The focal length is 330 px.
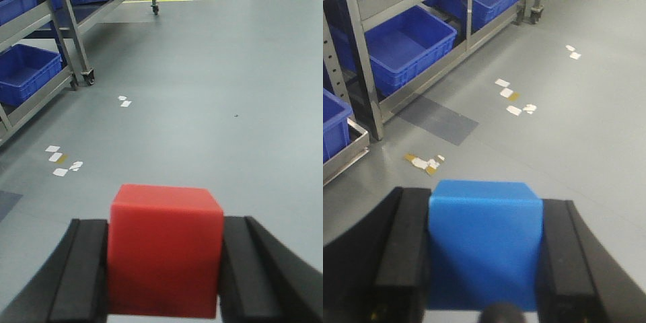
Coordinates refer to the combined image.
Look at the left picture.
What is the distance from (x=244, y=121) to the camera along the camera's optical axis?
170.1 centimetres

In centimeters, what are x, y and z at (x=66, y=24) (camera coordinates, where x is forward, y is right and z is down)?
(210.3, -60.7, -87.4)

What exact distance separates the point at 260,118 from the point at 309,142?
0.921ft

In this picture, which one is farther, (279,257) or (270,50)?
(270,50)

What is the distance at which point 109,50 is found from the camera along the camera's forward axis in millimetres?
2726

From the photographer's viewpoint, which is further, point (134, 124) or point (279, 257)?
point (134, 124)

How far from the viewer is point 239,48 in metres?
2.378

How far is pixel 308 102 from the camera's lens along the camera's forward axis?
1748 millimetres

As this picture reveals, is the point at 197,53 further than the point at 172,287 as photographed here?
Yes

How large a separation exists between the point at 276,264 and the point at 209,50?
250.6 cm

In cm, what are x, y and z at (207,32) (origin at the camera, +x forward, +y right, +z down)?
(269.1, 36.9, -105.3)

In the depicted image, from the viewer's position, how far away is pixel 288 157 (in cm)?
146.1

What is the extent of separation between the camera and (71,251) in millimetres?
101

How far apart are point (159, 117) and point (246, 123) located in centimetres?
47.9

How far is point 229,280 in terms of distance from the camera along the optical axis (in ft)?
0.319

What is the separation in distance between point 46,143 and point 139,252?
1.840 m

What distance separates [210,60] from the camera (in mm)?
2300
